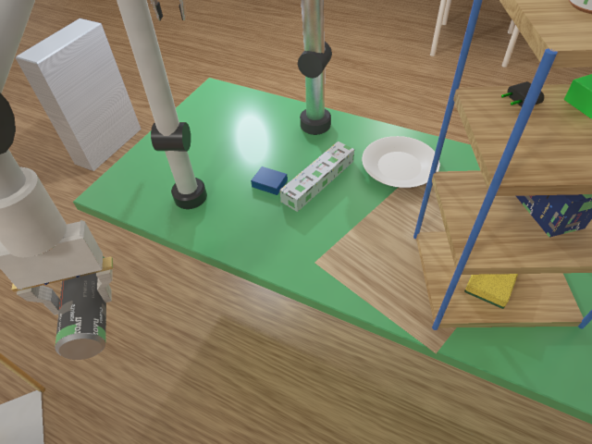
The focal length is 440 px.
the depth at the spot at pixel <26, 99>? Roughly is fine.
93 inches
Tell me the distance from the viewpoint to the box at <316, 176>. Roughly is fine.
38 inches
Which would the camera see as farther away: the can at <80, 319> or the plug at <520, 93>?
The plug
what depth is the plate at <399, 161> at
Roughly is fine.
41 inches
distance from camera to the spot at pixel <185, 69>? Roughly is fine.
98 inches
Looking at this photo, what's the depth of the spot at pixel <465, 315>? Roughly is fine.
30 inches
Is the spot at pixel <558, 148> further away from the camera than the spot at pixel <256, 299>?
No
